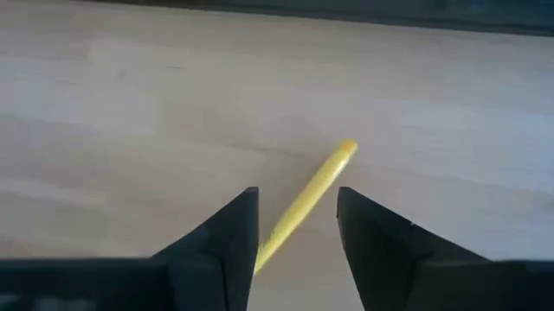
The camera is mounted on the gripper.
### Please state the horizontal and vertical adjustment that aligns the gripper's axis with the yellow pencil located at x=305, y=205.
0.3 in right; 1.5 in down

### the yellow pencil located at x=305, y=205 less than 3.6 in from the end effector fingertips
Yes

